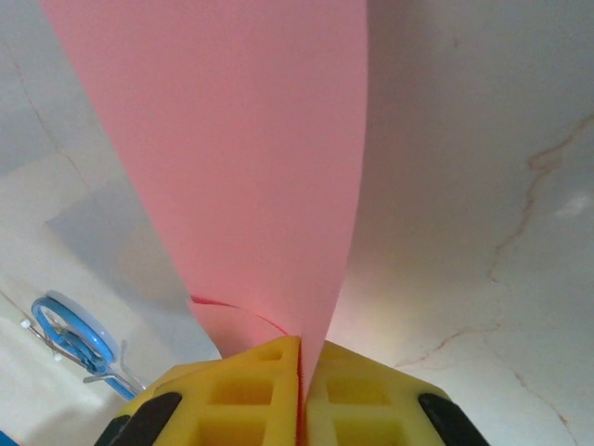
Q: Is the spot at pixel column 57, row 174 or the spot at pixel column 433, row 397 the nearer one?
A: spot at pixel column 433, row 397
Q: is the spot at pixel column 40, row 42 further away than 79 millimeters from cam
A: yes
Q: From this vantage point, how far off is the spot at pixel column 271, row 312, in mm?
A: 137
Q: need distance the spot at pixel column 57, row 174 to the spot at pixel column 223, row 172
I need it in mm.
A: 111
Q: Does the spot at pixel column 223, row 172 appear closer to the camera than the spot at pixel column 456, row 265 in this picture?
A: no
